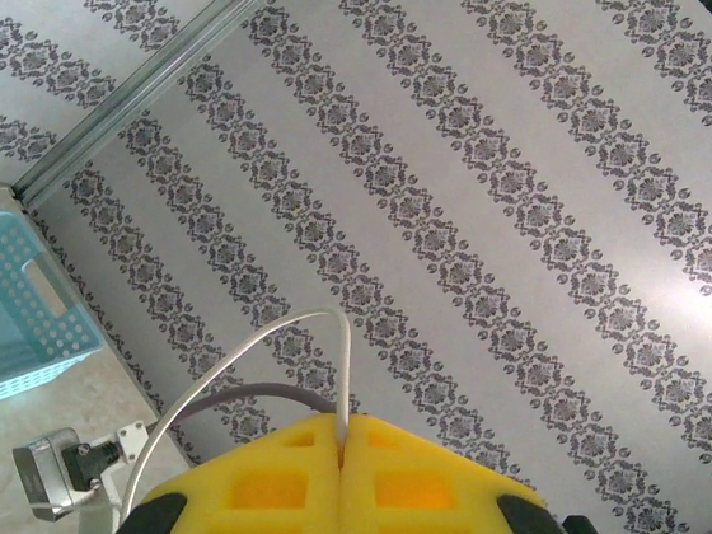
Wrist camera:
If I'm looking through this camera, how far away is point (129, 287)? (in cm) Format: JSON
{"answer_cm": 80.7}
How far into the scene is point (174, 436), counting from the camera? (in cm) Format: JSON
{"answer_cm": 75.1}
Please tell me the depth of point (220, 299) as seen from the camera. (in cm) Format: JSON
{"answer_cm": 78.5}
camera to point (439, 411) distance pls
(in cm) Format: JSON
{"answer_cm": 73.5}
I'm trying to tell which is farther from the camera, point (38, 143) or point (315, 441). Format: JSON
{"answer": "point (38, 143)"}
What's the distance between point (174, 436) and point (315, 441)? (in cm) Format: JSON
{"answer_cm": 75.8}
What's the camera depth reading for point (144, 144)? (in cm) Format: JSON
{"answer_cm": 79.9}
